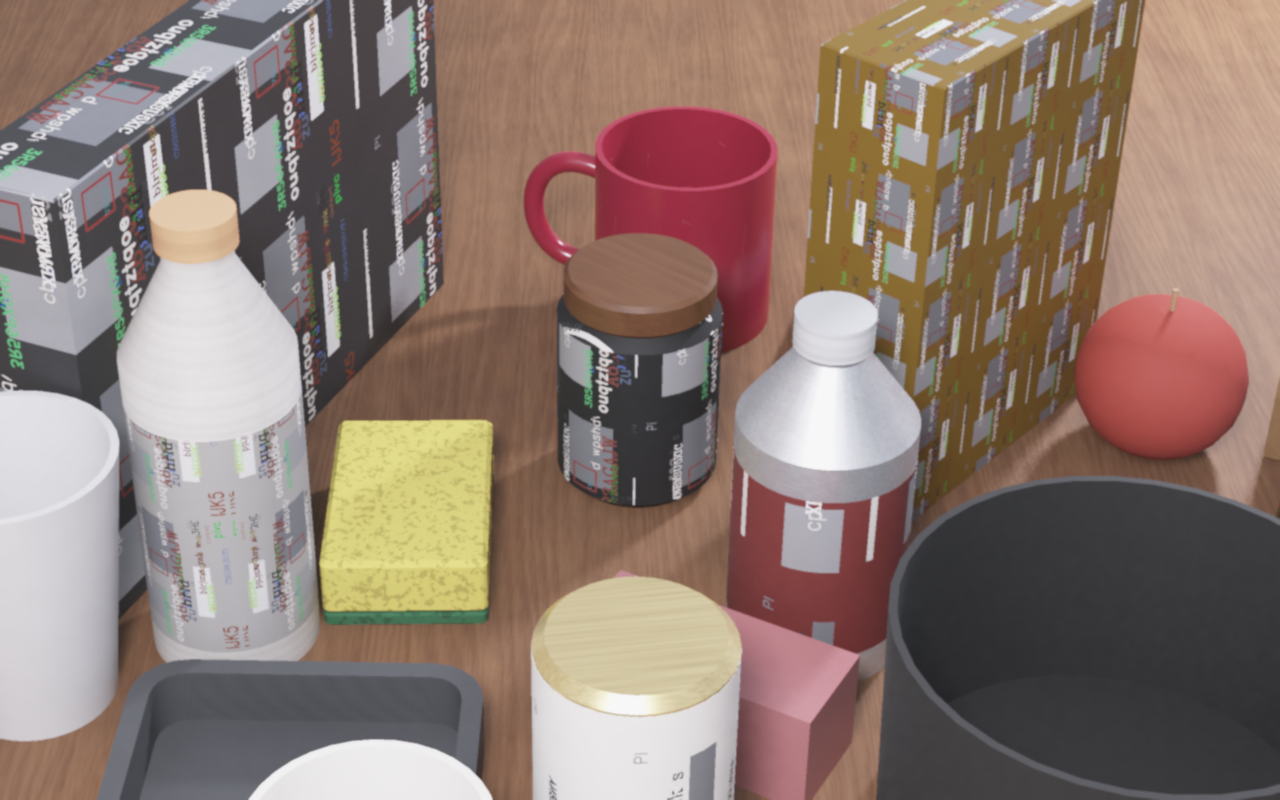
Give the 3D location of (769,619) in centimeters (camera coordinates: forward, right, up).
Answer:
(86.0, 4.9, -8.4)

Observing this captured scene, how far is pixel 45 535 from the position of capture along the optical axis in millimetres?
780

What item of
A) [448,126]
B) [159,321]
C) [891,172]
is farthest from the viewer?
[448,126]

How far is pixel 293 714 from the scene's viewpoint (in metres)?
0.845

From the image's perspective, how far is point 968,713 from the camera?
2.804ft

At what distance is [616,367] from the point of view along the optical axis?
921mm

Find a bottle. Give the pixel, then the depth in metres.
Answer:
[217, 447], 0.808 metres

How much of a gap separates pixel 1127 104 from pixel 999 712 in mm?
279

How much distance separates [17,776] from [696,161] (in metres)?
0.453

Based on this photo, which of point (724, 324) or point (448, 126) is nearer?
point (724, 324)

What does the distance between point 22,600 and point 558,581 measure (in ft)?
0.738

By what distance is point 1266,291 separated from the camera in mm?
1125

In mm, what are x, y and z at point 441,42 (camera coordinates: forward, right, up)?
(1351, -119, 214)

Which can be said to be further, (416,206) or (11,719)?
(416,206)

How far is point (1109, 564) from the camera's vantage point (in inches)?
33.28

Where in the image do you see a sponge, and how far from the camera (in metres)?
(409, 524), 0.902 metres

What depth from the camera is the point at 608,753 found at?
69.2 centimetres

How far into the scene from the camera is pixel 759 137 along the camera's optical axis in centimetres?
106.9

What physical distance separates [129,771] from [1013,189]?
413 millimetres
